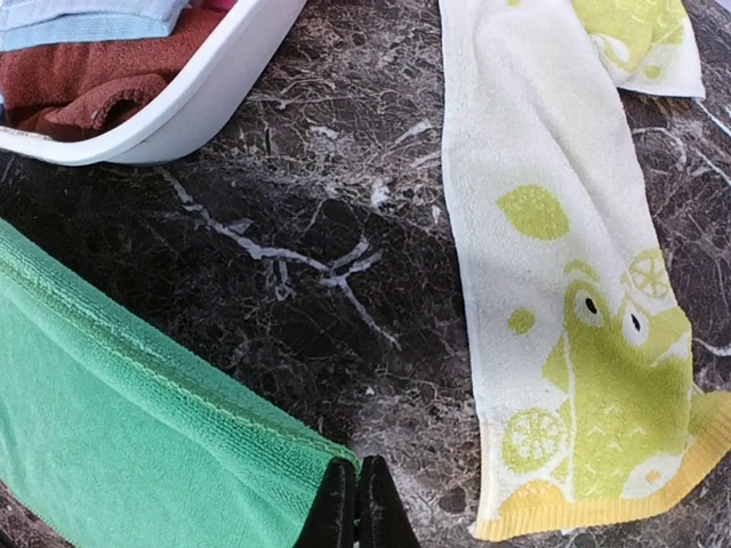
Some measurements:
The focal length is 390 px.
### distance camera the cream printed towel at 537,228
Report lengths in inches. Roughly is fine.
7

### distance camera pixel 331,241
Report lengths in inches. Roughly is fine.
8

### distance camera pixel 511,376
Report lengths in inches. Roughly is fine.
7

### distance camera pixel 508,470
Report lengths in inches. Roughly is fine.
7

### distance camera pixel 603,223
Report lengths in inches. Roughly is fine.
7

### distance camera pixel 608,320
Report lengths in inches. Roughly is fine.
6

